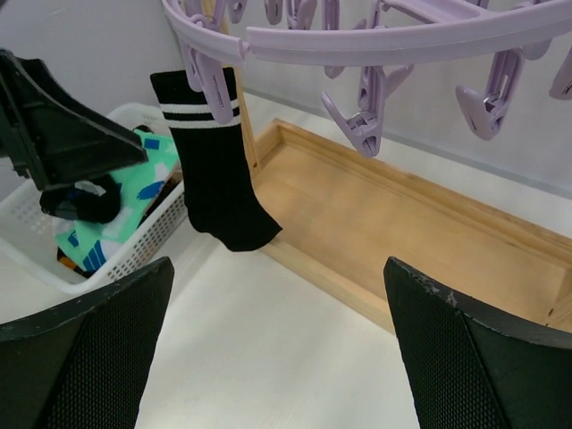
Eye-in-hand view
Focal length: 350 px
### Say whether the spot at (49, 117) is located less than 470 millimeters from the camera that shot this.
Yes

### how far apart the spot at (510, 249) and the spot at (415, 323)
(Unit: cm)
50.8 centimeters

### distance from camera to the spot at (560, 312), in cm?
41.3 centimeters

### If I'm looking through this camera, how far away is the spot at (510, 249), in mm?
527 millimeters

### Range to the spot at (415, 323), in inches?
4.6 inches

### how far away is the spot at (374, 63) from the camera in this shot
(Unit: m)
0.155 meters

